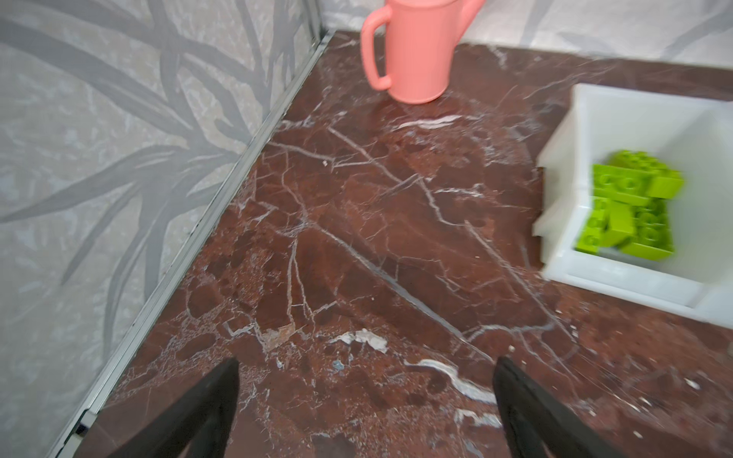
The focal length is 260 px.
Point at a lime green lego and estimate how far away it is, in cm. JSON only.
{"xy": [622, 224], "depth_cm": 23.7}
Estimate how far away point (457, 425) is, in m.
0.211
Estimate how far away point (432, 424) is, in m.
0.213
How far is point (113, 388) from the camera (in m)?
0.246
